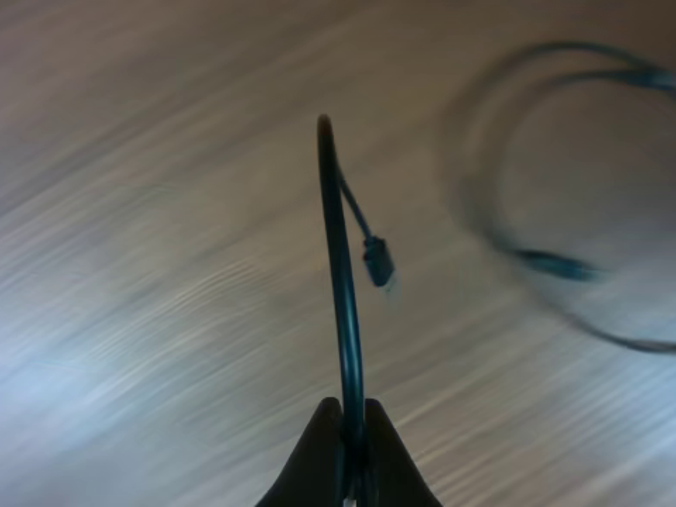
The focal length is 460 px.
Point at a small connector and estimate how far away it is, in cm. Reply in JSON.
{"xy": [376, 255], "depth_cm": 32.0}
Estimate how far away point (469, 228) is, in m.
0.320
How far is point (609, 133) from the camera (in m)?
0.320
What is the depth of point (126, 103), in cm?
32.4
